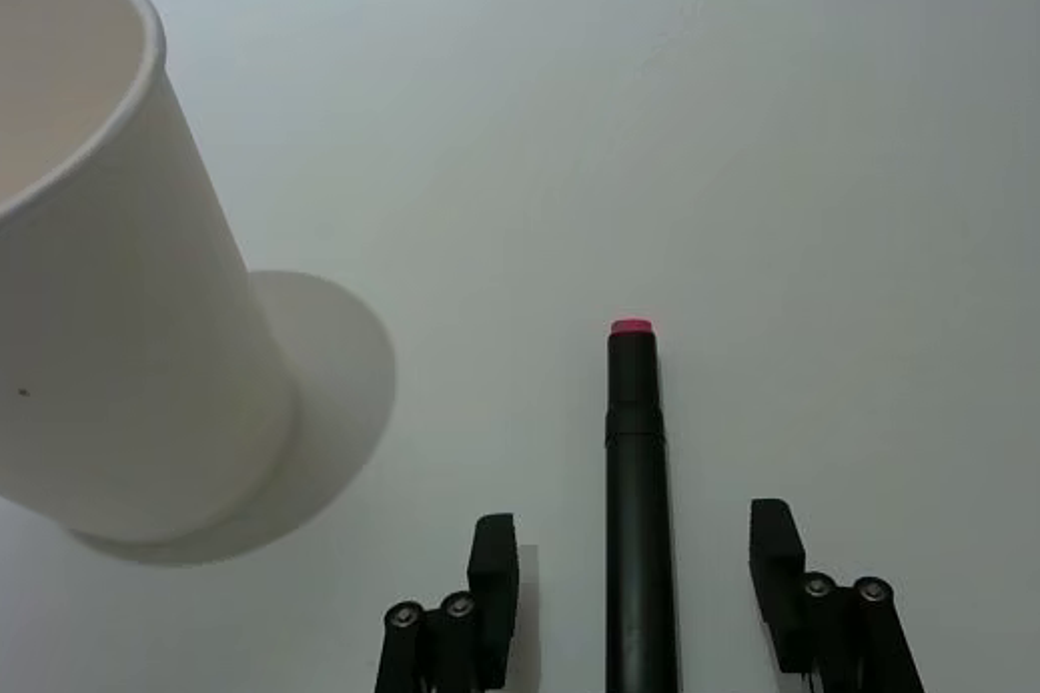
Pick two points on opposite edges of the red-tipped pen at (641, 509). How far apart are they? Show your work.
Actual size ≈ 1.6 cm
Opposite edges: (606, 509), (670, 509)
Size in pixels = 670 − 606 = 64 px
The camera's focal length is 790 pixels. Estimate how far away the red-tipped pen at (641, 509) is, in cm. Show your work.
Distance = focal length × actual size / size in pixels = 790 × 1.6 / 64 = 19.8 cm
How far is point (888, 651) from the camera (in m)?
0.142
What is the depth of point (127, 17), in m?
0.148
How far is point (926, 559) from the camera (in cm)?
20.9
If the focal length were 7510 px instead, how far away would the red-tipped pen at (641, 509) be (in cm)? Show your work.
Distance = focal length × actual size / size in pixels = 7510 × 1.6 / 64 = 187.8 cm
